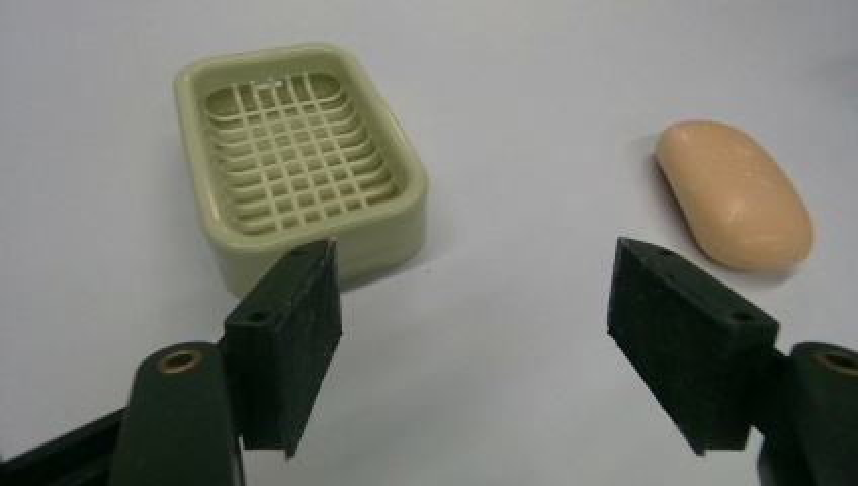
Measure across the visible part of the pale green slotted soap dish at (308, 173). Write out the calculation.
Real span ≈ 8.2 cm
Edge pixels: (195, 187), (405, 142)
Span in the image = √((405 − 195)² + (187 − 142)²) = 215 px
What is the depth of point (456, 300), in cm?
17.9
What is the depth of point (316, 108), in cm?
21.7
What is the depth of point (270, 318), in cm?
6.9
